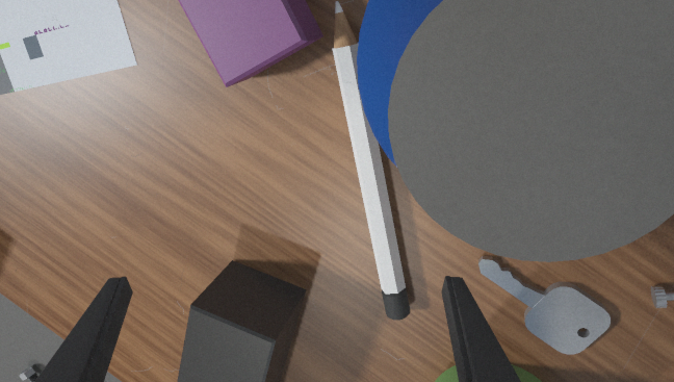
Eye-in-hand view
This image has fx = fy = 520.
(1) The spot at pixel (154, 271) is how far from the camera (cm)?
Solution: approximately 23.7 centimeters
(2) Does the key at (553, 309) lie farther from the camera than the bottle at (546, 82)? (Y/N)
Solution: Y
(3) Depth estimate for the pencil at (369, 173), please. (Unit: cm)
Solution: approximately 18.2 centimeters
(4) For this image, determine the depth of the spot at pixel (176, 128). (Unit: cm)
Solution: approximately 20.7 centimeters
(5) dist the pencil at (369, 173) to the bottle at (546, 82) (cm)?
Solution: approximately 13.4 centimeters
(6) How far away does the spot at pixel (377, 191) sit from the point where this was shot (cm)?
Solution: approximately 18.4 centimeters
